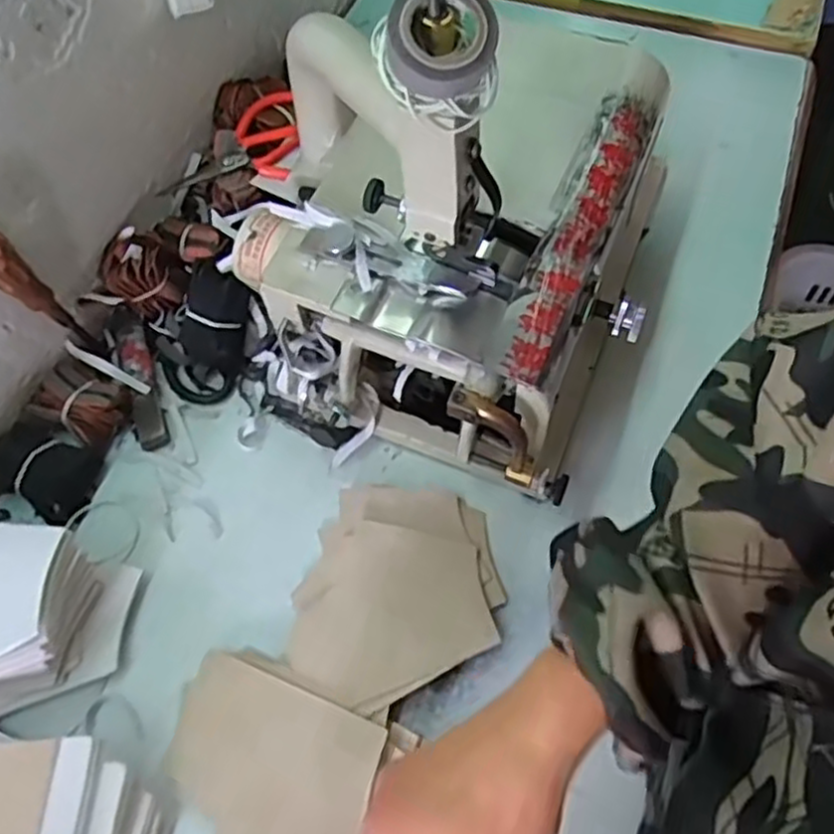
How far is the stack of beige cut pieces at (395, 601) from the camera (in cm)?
53.0
